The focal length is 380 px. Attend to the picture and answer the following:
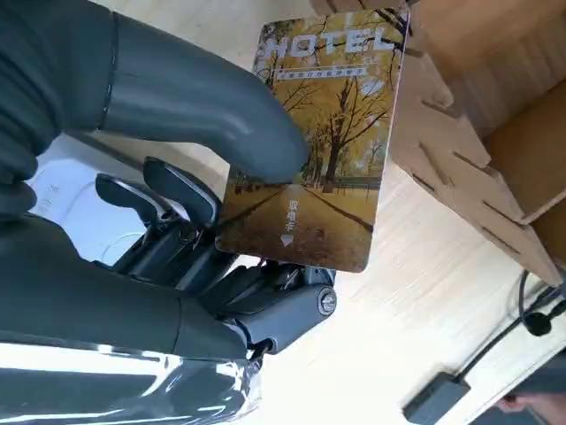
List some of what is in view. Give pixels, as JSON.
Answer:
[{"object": "hotel card", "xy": [315, 150]}]

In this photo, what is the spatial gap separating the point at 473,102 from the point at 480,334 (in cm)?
31.8

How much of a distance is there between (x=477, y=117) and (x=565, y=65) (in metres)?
0.050

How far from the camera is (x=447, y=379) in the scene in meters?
0.411

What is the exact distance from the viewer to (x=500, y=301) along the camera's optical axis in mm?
389

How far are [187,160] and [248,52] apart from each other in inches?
2.85

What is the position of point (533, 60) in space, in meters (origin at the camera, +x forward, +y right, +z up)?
(0.180, 0.122, 0.074)

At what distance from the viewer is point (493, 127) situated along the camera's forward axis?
7.49 inches

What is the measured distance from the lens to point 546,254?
144 millimetres

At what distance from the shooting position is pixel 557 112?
172mm

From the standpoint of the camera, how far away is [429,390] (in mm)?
419

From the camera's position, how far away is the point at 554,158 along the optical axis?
15.3 cm

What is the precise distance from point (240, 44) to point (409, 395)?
0.409 metres

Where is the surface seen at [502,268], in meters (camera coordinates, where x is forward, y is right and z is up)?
(0.361, 0.214, -0.055)

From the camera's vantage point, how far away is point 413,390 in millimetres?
427
